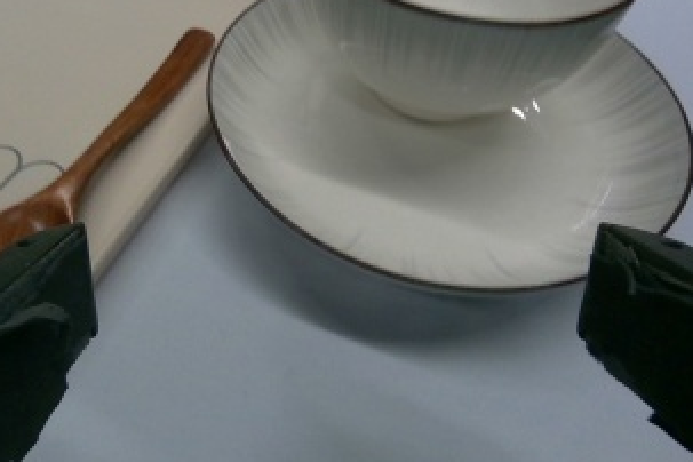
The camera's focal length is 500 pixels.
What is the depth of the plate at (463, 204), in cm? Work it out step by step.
Real size ≈ 16.8 cm
Opposite edges: (211, 105), (688, 192)
Size in pixels = sqrt((688 - 211)^2 + (192 - 105)^2) = 485 px
Depth = focal length * real size / size in pixels = 500 * 16.8 / 485 = 17.3 cm
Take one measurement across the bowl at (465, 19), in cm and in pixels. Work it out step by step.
Real size ≈ 9.3 cm
Opposite edges: (325, 28), (614, 28)
Size in pixels = 614 - 325 = 289 px
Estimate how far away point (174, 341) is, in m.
0.164
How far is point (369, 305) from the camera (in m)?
0.173
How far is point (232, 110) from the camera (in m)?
0.194
